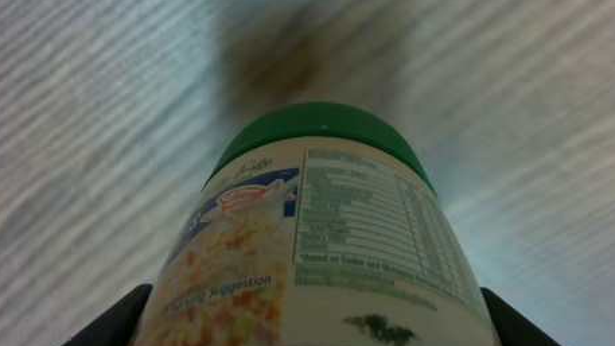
What is the true 3D distance from the spot at pixel (273, 325) to the spot at pixel (101, 252)? Answer: About 18.3 centimeters
Say which is more distant from the camera: the spot at pixel (58, 49) or the spot at pixel (238, 178). Answer: The spot at pixel (58, 49)
Find the real distance, not the image one, between the spot at pixel (76, 306) and the spot at pixel (58, 49). Answer: About 12.6 centimeters
Give the depth of the spot at pixel (89, 135) relative to the camera. Answer: About 19.3 centimeters
